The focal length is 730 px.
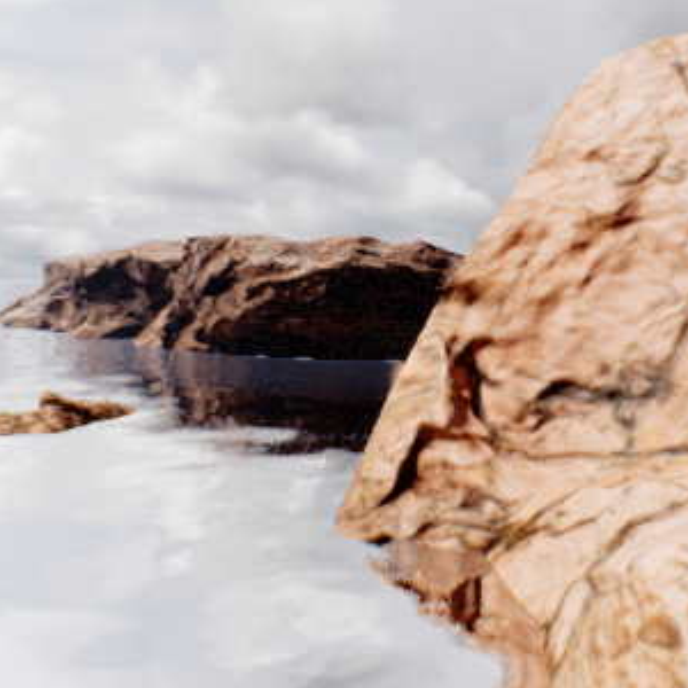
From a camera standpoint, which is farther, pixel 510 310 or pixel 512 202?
pixel 512 202

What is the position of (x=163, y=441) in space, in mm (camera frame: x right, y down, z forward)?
(-11020, 5776, 50901)

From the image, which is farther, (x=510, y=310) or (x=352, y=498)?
(x=510, y=310)

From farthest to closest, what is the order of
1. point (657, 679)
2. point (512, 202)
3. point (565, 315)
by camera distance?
point (512, 202) > point (565, 315) > point (657, 679)

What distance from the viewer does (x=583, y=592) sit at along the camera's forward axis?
73.6 ft

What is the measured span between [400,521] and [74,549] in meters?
13.0

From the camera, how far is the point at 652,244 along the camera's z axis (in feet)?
125

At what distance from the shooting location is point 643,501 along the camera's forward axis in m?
25.8

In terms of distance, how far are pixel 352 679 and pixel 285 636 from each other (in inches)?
130

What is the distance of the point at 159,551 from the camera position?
3234 centimetres

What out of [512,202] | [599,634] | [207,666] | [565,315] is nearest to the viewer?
[599,634]

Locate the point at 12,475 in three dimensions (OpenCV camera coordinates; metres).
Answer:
(-16.94, 6.45, 43.39)

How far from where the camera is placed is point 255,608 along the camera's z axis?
2695 cm

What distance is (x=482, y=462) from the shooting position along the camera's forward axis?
3438 centimetres

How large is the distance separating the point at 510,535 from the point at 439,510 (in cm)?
379

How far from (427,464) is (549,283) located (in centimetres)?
1337

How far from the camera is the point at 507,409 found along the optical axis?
1562 inches

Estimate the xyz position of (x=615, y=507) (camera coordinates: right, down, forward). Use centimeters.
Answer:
(994, 581, 2648)

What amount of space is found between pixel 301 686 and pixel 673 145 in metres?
33.7

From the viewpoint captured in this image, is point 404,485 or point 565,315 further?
point 565,315

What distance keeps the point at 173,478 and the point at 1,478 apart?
8662 millimetres

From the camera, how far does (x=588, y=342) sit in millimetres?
38615

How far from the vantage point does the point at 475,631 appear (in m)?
24.8
